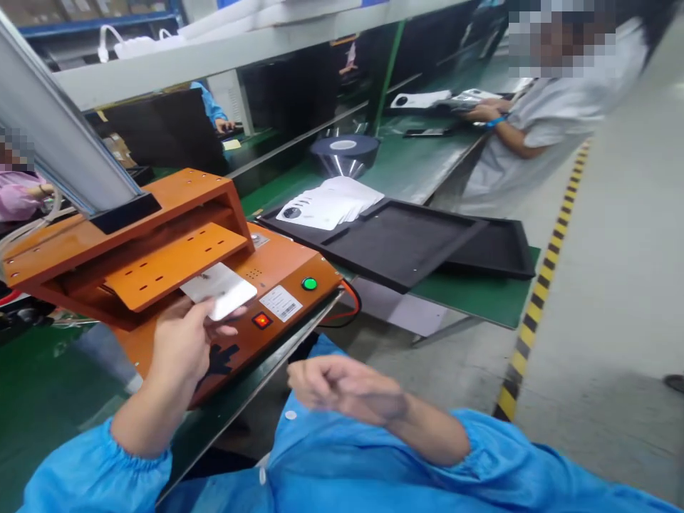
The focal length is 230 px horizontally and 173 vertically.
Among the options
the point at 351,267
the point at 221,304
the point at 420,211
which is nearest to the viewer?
the point at 221,304

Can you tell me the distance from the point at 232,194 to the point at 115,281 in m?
0.210

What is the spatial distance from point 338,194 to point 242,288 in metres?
0.536

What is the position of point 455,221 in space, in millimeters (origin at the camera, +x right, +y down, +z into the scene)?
(239, -109, 679)

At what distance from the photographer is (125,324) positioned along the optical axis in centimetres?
26.0

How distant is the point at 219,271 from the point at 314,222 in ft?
1.314

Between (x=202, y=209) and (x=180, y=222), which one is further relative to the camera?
(x=202, y=209)

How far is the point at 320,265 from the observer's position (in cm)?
43.8

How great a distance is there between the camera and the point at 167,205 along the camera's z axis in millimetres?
218

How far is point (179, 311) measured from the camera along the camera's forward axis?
8.90 inches

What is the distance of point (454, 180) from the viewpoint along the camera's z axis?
131.4 cm

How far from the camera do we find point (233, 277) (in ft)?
0.928

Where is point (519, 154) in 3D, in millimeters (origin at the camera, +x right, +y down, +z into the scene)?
(589, -492, 1155)

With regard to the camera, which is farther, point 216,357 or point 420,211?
point 420,211

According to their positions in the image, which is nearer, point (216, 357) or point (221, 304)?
point (221, 304)

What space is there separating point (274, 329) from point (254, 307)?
0.062 metres

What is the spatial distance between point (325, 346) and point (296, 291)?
1.075 ft

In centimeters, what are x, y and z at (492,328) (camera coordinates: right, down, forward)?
(63.6, 44.4, 140.3)

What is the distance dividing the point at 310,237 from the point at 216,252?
345 mm

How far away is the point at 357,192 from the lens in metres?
0.718

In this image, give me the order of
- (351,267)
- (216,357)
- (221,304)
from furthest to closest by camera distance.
(351,267) > (216,357) > (221,304)

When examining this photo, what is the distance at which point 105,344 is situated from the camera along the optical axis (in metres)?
0.311

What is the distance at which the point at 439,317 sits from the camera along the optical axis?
1261mm
